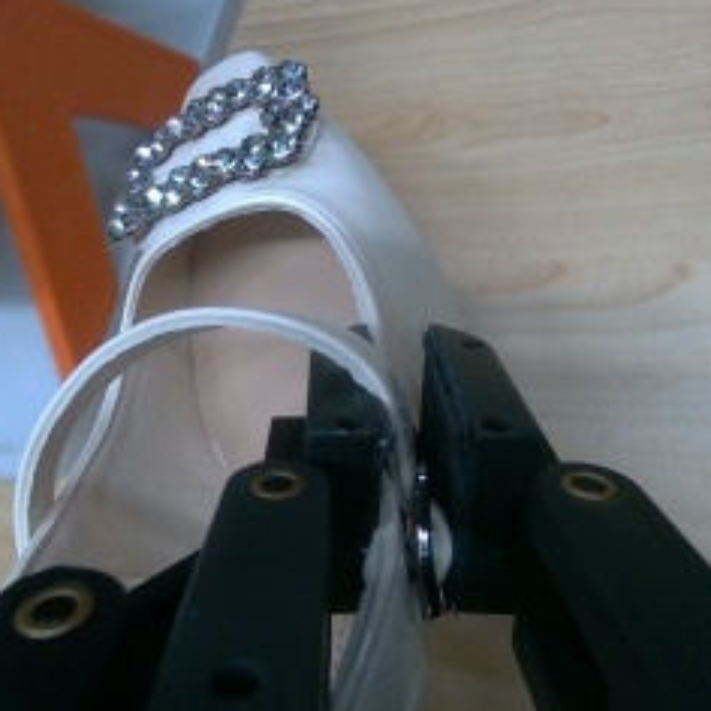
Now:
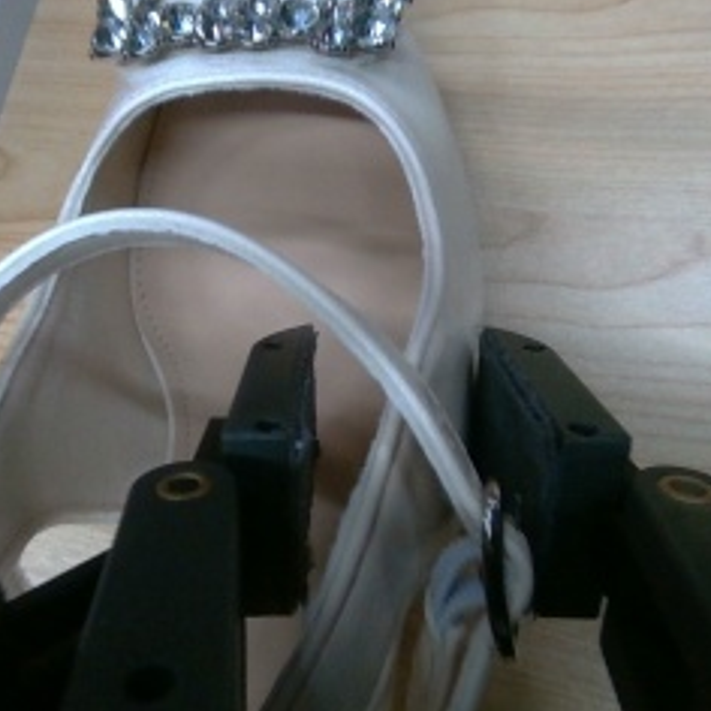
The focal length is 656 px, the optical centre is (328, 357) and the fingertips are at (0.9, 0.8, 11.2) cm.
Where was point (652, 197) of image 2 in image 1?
[639, 244]
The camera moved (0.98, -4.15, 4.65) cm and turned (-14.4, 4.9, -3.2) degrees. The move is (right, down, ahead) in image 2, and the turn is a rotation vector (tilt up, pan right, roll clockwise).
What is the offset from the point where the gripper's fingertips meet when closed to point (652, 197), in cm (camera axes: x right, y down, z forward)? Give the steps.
Same point in image 1: (639, 244)
Lens distortion: small
Without the rotation = (639, 244) rotated by (14.4, -4.9, 3.2) degrees = (603, 88)
Shift in y = 88 - 197 = -109 px
Pixels from centre = 88 - 357 = -269 px
Depth = (focal length * move down - pixels from centre * move ahead) / shift = (656 * (-4.15) - (-269) * 4.65) / (-109) = (-2722.4 - (-1250.85)) / (-109) = -1471.55 / (-109) = 13.5 cm
Right of the camera = (x - centre x) * depth / focal length = (652 - 328) * 13.5 / 656 = 6.7 cm
Down from the camera = (y - centre y) * depth / focal length = (197 - 357) * 13.5 / 656 = -3.3 cm
From the fingertips = (right, down, depth) - fingertips = (6.7, -3.3, 13.5) - (0.9, 0.8, 11.2) = (5.8, -4.1, 2.3) cm
Between the fingers? no
